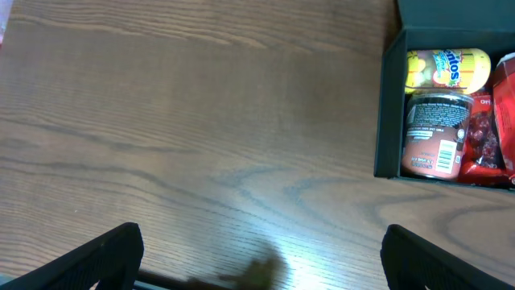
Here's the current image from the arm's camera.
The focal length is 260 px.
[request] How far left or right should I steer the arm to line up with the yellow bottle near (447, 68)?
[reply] 9.2 in to the right
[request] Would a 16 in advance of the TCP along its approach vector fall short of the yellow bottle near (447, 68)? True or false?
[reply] false
